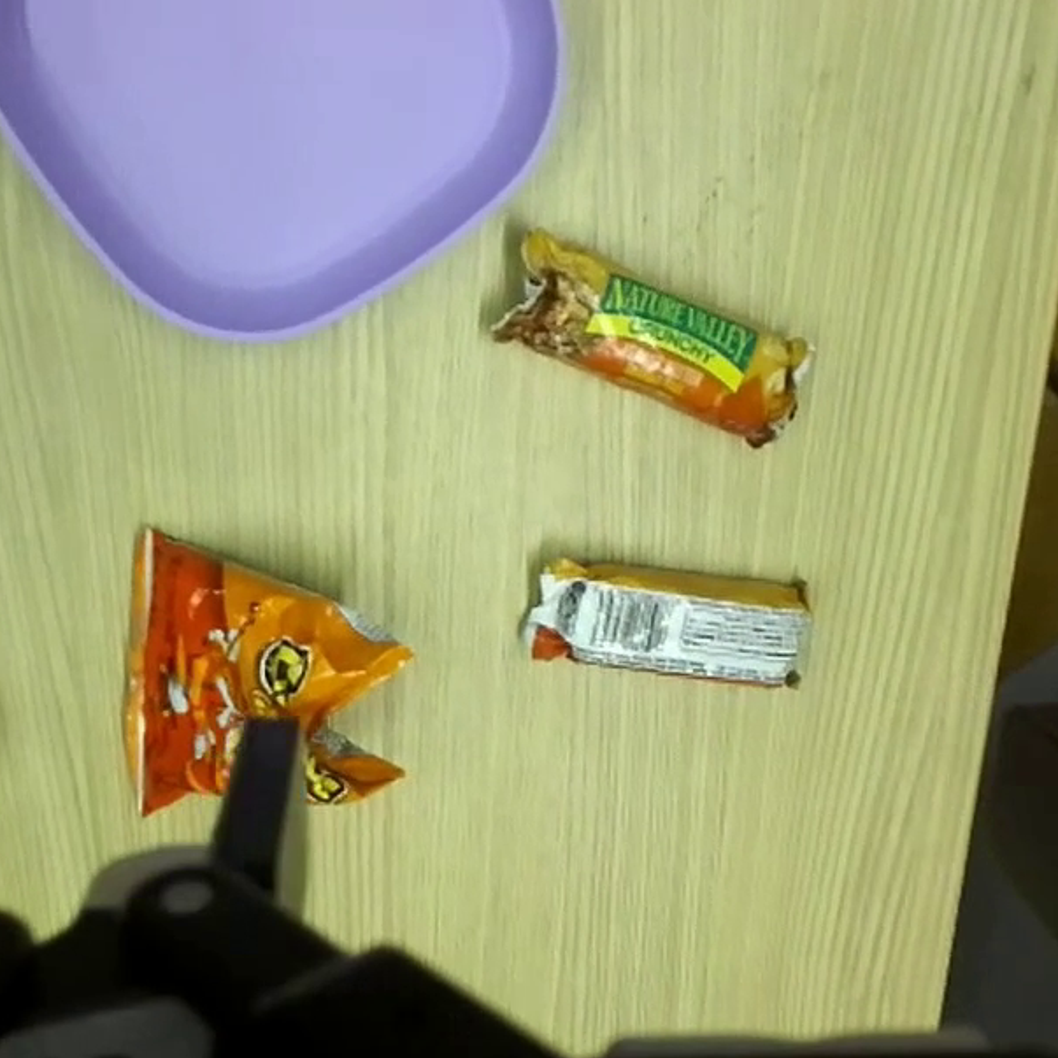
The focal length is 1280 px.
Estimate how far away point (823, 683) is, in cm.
58.0
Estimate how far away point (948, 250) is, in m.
0.514
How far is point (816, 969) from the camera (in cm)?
64.0
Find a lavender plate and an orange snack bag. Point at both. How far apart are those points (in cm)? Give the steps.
Lavender plate: pixel (269, 142), depth: about 46.8 cm
Orange snack bag: pixel (253, 651), depth: about 48.6 cm
Offset across the image: about 18.7 cm
Depth offset = 48.6 - 46.8 = 1.8 cm
Straight-line distance = sqrt(offset across the image^2 + depth offset^2) = sqrt(18.7^2 + 1.8^2) = 18.8 cm
